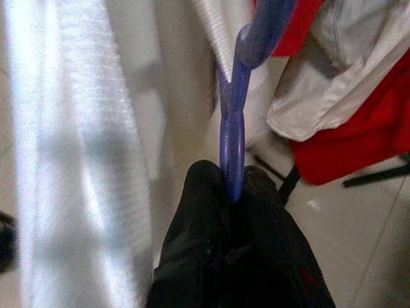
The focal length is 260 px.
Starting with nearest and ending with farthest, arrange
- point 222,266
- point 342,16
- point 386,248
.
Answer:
point 222,266 < point 342,16 < point 386,248

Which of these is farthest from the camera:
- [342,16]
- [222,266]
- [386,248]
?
[386,248]

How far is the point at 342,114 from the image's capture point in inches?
17.52

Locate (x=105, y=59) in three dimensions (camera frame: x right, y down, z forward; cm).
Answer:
(-2.7, -2.6, 7.1)

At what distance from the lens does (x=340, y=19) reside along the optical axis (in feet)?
1.128

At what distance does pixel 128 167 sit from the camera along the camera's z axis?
72mm

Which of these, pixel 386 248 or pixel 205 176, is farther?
pixel 386 248

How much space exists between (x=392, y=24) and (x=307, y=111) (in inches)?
7.24

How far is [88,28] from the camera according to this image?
0.229 ft

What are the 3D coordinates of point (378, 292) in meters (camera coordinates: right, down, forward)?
(0.578, 0.469, 0.849)

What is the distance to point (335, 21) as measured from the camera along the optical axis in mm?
350

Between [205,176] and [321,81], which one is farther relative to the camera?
[321,81]

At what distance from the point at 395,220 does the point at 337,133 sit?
65.5 cm

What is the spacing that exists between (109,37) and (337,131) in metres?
0.538

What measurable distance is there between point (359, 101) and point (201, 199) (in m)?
0.436

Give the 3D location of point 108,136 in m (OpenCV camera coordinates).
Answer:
(-0.026, -0.004, 0.070)

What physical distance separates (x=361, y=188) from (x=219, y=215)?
3.473 ft

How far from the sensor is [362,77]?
1.083ft

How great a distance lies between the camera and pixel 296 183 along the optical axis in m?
0.843

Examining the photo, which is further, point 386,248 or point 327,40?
point 386,248

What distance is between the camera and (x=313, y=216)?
87.9 centimetres

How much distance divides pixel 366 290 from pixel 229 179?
1039mm

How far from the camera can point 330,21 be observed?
356mm
